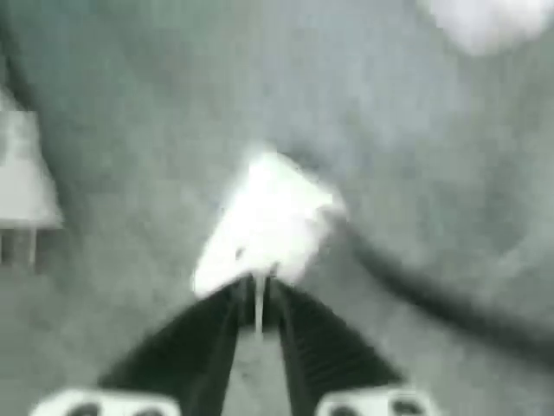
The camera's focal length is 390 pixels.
> Judging from the image, how far is the spot at pixel (298,300) from the white block located at (273,217)? (Unit: millimeters) Reply in plain English.
The real-world distance between the spot at pixel (298,300) and the white block located at (273,217) is approximately 35 mm.
> Given 100 mm, is the spot at pixel (107,166) nearer the camera than that?
nope
> Let me know the depth of the white block located at (273,217). (Unit: millimeters) Reply in plain English.
The depth of the white block located at (273,217) is 137 mm.
> Need depth of the spot at pixel (141,395) from the camera. (Unit: millimeters) Reply in plain English.
The spot at pixel (141,395) lies at roughly 75 mm from the camera.
